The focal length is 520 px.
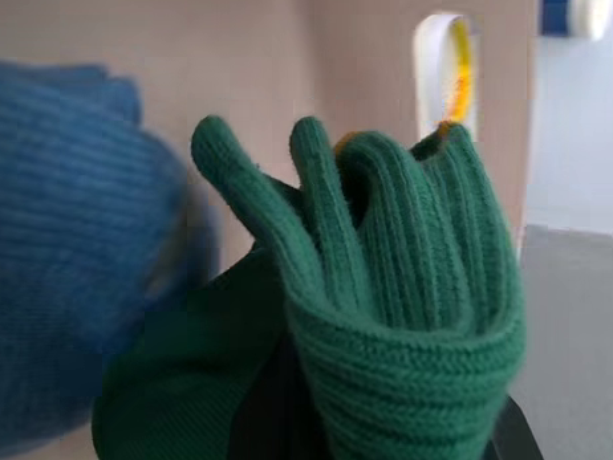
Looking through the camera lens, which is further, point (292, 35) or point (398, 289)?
point (292, 35)

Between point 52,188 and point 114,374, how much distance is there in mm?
42

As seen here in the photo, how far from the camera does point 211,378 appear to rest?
4.08 inches

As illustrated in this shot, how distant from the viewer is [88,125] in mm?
115

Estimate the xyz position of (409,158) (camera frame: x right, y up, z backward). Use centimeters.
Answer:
(1.4, 1.0, -7.2)

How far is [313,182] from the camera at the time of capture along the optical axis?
72 millimetres

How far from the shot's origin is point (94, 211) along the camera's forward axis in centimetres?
11.6

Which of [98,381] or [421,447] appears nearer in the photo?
[421,447]

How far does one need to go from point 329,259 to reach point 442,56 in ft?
0.598

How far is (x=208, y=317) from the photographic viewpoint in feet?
0.368

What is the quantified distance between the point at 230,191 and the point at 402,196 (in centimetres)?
2.4

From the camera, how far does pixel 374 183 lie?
7.0 cm

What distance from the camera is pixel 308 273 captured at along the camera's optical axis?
0.061 meters

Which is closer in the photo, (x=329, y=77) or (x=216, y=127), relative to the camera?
(x=216, y=127)

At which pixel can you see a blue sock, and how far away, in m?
(9, 261), 0.103 m

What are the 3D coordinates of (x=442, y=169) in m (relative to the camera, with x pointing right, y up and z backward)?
(0.019, 0.009, -0.073)

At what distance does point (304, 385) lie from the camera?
0.220 ft

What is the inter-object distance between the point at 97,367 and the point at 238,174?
0.075 metres
